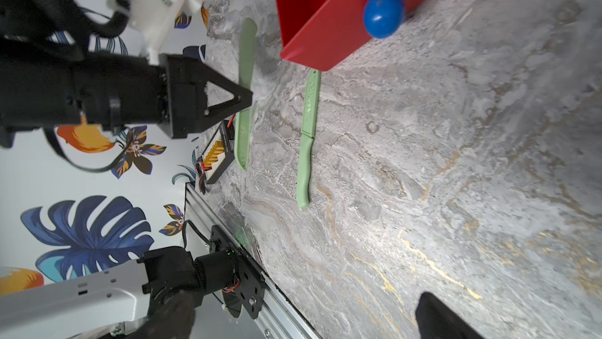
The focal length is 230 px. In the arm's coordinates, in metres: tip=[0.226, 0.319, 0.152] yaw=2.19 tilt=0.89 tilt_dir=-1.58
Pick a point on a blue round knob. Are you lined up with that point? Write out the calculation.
Blue round knob: at (383, 14)
Going straight down, the gripper lands at: (428, 241)
Error right in the image ≈ -0.011 m
Error up in the image ≈ 0.160 m
Image right, in the arm's axes = (cos(yaw), sin(yaw)) = (cos(2.19), sin(2.19)) = (-0.580, 0.814)
Image up, in the arm's axes = (-sin(yaw), cos(yaw)) = (-0.814, -0.580)
Move = error right × image right + error up × image up = -0.011 × (-0.580, 0.814) + 0.160 × (-0.814, -0.580) = (-0.124, -0.102) m
New position = tip + move = (0.226, 0.319) + (-0.124, -0.102) = (0.102, 0.217) m
Distance to move = √((-0.124)² + (-0.102)²) = 0.161 m
Lined up (within 0.02 m)? 0.161 ≥ 0.02, so no
